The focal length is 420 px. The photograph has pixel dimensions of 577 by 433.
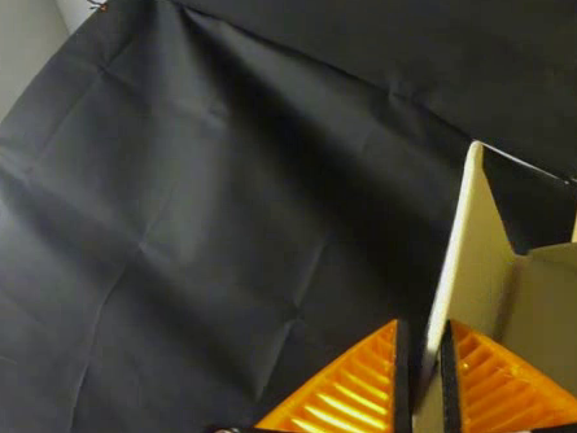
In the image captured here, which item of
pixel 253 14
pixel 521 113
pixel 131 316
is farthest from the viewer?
pixel 253 14

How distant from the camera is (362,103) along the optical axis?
86.6 centimetres

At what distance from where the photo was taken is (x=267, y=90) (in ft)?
3.09

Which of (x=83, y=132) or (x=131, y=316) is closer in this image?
(x=131, y=316)

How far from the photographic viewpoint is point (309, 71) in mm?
906

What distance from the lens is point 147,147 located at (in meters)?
0.95

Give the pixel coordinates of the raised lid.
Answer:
(473,262)

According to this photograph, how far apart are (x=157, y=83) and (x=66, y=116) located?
0.915 feet

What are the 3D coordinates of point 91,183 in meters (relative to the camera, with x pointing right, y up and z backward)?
(-0.478, 0.064, -0.940)

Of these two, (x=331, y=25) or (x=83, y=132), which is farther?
(x=83, y=132)

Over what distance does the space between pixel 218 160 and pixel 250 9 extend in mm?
452

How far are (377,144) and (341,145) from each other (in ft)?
0.26

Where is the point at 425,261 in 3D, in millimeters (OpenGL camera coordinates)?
(267, -108, -815)

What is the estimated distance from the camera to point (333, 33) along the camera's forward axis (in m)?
0.88

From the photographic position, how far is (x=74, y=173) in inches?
37.43

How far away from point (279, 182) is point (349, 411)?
801 millimetres

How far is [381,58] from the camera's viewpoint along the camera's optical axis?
0.88 meters

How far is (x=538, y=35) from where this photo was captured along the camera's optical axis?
57.5 cm
